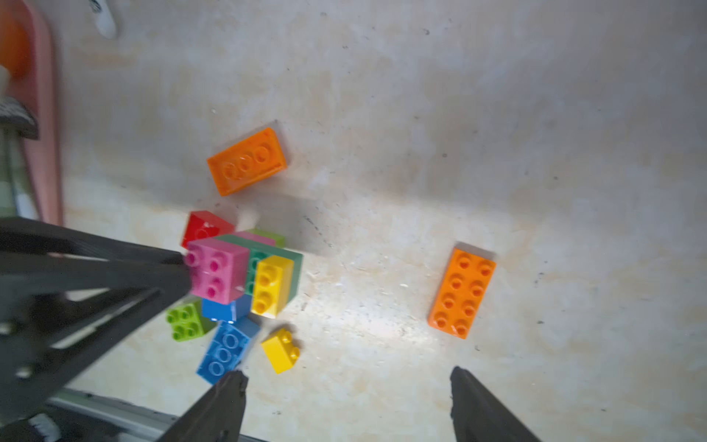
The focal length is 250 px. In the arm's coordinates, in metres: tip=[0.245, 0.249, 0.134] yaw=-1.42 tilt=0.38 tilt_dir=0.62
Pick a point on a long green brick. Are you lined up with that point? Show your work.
Long green brick: pixel (256, 246)
Where the gripper would land: (374, 278)
Error right in the picture ≈ -0.079 m
Error up in the picture ≈ 0.032 m
Picture right, in the arm's axes = (cos(yaw), sin(yaw)) = (cos(-1.42), sin(-1.42)) = (0.150, -0.989)
Picture up, in the arm's axes = (-sin(yaw), cos(yaw)) = (0.989, 0.150)
Move = error right × picture right + error up × picture up = -0.079 × (0.150, -0.989) + 0.032 × (0.989, 0.150) = (0.020, 0.083) m
Target = tip + move = (0.245, 0.249) + (0.020, 0.083) = (0.265, 0.332) m
Distance to move = √(0.020² + 0.083²) = 0.085 m
Lined up (within 0.02 m)? 0.085 ≥ 0.02, so no
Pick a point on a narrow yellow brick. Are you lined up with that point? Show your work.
Narrow yellow brick: pixel (273, 272)
Where the gripper would land: (374, 278)
Error right in the picture ≈ -0.054 m
Error up in the picture ≈ 0.022 m
Picture right, in the arm's axes = (cos(yaw), sin(yaw)) = (cos(-1.42), sin(-1.42)) = (0.150, -0.989)
Picture up, in the arm's axes = (-sin(yaw), cos(yaw)) = (0.989, 0.150)
Move = error right × picture right + error up × picture up = -0.054 × (0.150, -0.989) + 0.022 × (0.989, 0.150) = (0.014, 0.057) m
Target = tip + move = (0.245, 0.249) + (0.014, 0.057) = (0.259, 0.306) m
Distance to move = √(0.014² + 0.057²) = 0.059 m
Lined up (within 0.02 m)? 0.059 ≥ 0.02, so no
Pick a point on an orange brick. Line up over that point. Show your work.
Orange brick: pixel (470, 270)
Where the gripper would land: (374, 278)
Error right in the picture ≈ 0.075 m
Error up in the picture ≈ 0.013 m
Picture right, in the arm's axes = (cos(yaw), sin(yaw)) = (cos(-1.42), sin(-1.42)) = (0.150, -0.989)
Picture up, in the arm's axes = (-sin(yaw), cos(yaw)) = (0.989, 0.150)
Move = error right × picture right + error up × picture up = 0.075 × (0.150, -0.989) + 0.013 × (0.989, 0.150) = (0.024, -0.072) m
Target = tip + move = (0.245, 0.249) + (0.024, -0.072) = (0.269, 0.177) m
Distance to move = √(0.024² + (-0.072)²) = 0.076 m
Lined up already (within 0.02 m)? 0.076 ≥ 0.02, so no
